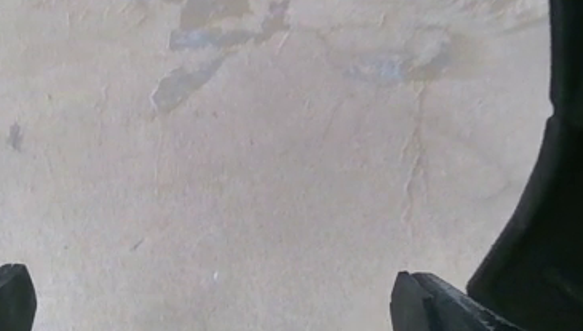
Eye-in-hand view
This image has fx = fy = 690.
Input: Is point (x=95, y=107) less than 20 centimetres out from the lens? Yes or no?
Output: No
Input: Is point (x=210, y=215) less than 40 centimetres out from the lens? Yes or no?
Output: Yes
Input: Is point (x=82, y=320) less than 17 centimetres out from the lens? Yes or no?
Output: No
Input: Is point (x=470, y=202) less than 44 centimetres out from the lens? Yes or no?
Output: Yes
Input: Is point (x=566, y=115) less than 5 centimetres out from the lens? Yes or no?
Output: No
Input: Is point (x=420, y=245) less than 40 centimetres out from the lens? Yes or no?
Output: Yes
